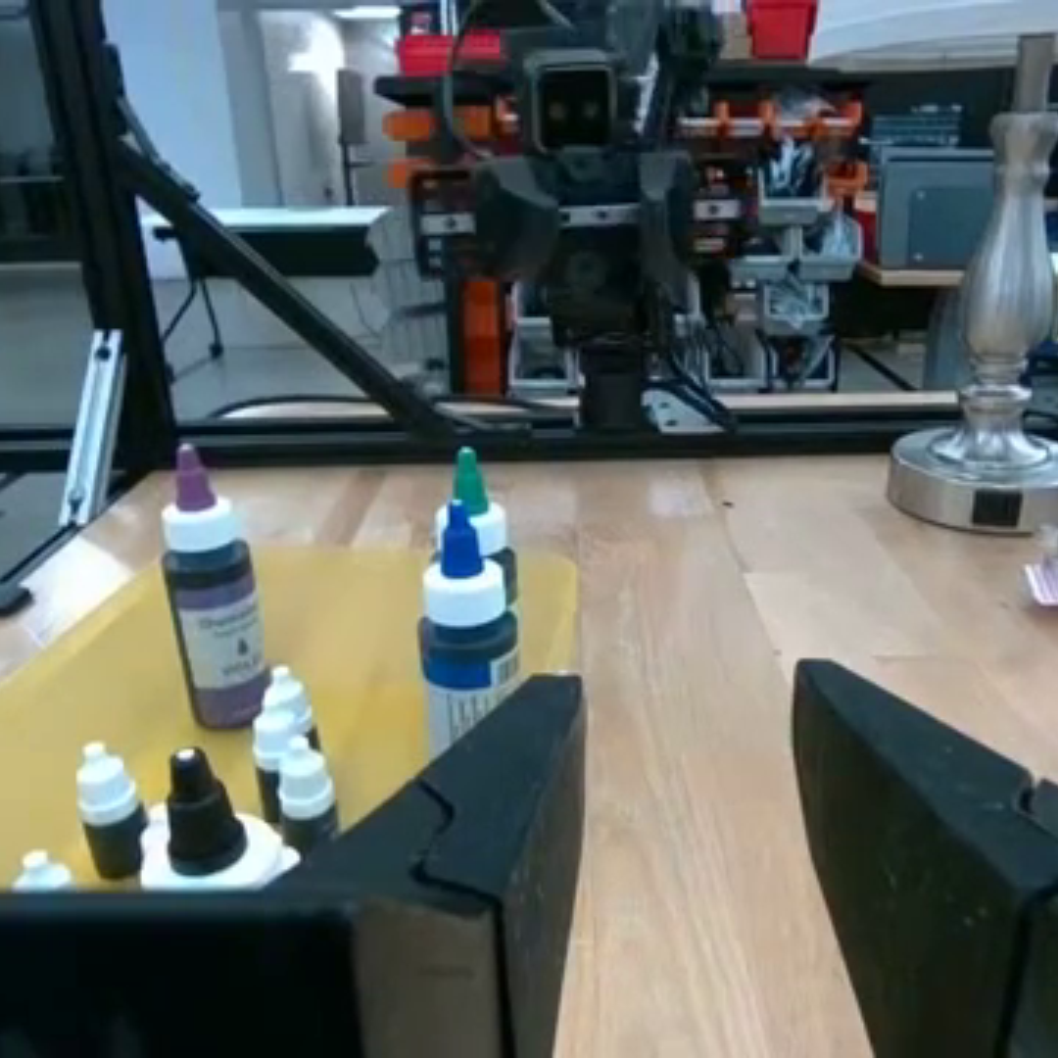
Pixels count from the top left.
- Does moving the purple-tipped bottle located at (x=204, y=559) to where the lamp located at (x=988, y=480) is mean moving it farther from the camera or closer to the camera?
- farther
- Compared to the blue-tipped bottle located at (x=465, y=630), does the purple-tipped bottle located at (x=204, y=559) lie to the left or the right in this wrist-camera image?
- left
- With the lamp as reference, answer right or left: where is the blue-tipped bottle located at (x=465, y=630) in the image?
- left
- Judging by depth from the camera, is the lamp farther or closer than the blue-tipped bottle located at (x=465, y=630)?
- farther
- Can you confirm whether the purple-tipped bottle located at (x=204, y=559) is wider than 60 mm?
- no
